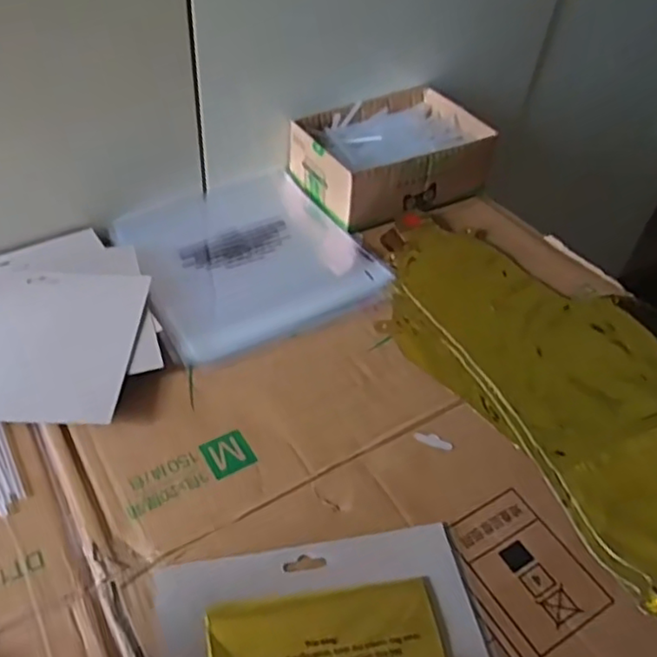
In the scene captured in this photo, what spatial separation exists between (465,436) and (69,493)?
0.29 meters

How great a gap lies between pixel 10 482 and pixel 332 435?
23.5cm

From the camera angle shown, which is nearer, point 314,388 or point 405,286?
point 314,388

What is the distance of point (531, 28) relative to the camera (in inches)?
31.48

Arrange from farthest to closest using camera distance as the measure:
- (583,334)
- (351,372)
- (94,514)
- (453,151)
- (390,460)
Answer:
(453,151) > (583,334) > (351,372) > (390,460) > (94,514)

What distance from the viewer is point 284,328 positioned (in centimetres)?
55.8

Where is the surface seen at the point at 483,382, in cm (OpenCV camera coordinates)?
(12.5, 4.4, 52.5)

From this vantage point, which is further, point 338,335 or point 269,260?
point 269,260

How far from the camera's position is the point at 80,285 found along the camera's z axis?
547 millimetres

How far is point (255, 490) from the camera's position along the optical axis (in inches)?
17.49

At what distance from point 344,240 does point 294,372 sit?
18.3 cm

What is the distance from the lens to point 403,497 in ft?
1.48

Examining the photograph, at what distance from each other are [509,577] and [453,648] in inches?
2.48

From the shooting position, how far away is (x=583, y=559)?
434mm

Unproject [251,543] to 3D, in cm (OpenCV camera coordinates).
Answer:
(-5.2, 14.4, 41.8)

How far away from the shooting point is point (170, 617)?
1.234 feet

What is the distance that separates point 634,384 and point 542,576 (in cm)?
20.4

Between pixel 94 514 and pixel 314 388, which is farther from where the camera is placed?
pixel 314 388

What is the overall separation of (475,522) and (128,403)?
0.895 ft

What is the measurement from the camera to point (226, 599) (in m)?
0.39

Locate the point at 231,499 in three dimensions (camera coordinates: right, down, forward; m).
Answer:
(-0.069, 0.120, 0.437)

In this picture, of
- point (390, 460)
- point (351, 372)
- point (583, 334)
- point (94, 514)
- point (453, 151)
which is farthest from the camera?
point (453, 151)

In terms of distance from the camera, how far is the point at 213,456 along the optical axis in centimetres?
45.8
